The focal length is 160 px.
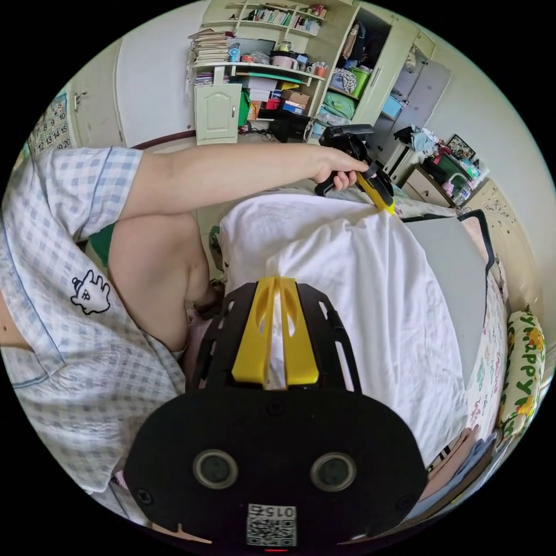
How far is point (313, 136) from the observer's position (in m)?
1.800
